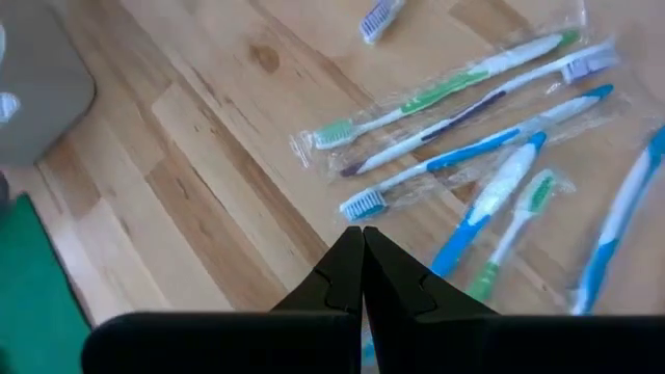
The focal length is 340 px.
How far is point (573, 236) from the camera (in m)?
0.206
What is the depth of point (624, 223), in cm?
19.9
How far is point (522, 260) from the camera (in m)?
0.211
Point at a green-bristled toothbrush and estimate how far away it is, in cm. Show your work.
Pixel: (343, 131)
Edge pixels: (314, 144), (578, 34)
Size in pixels = √((578 − 314)² + (144 − 34)²) = 286 px
True size ≈ 19.8 cm
Distance = focal length × true size / size in pixels = 340 × 19.8 / 286 = 23.5 cm
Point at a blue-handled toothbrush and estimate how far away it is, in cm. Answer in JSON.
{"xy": [636, 183], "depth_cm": 20.0}
